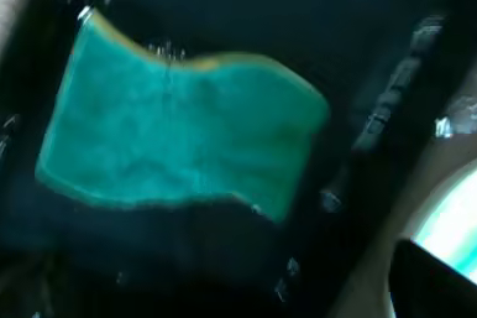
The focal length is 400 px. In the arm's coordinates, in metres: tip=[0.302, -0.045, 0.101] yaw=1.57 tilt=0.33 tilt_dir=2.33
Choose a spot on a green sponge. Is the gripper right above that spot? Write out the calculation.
Green sponge: at (176, 133)
Spot straight below the gripper: (187, 157)
Gap right in the image ≈ -0.005 m
Gap up in the image ≈ 0.011 m
Image right, in the arm's axes = (cos(yaw), sin(yaw)) = (cos(1.57), sin(1.57)) = (0.001, 1.000)
Image up, in the arm's axes = (-sin(yaw), cos(yaw)) = (-1.000, 0.001)
Move = gap right * image right + gap up * image up = -0.005 * (0.001, 1.000) + 0.011 * (-1.000, 0.001) = (-0.011, -0.005) m
New position = tip + move = (0.302, -0.045) + (-0.011, -0.005) = (0.291, -0.050) m
Length of the move = sqrt((-0.011)^2 + (-0.005)^2) = 0.012 m
Lined up (within 0.02 m)? 0.012 < 0.02, so yes
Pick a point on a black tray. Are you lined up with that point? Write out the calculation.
Black tray: at (187, 272)
Spot straight below the gripper: (187, 157)
Gap right in the image ≈ 0.003 m
Gap up in the image ≈ -0.080 m
Image right, in the arm's axes = (cos(yaw), sin(yaw)) = (cos(1.57), sin(1.57)) = (0.001, 1.000)
Image up, in the arm's axes = (-sin(yaw), cos(yaw)) = (-1.000, 0.001)
Move = gap right * image right + gap up * image up = 0.003 * (0.001, 1.000) + (-0.080) * (-1.000, 0.001) = (0.080, 0.003) m
New position = tip + move = (0.302, -0.045) + (0.080, 0.003) = (0.382, -0.042) m
Length of the move = sqrt(0.080^2 + 0.003^2) = 0.080 m
Lined up (within 0.02 m)? 0.080 >= 0.02, so no
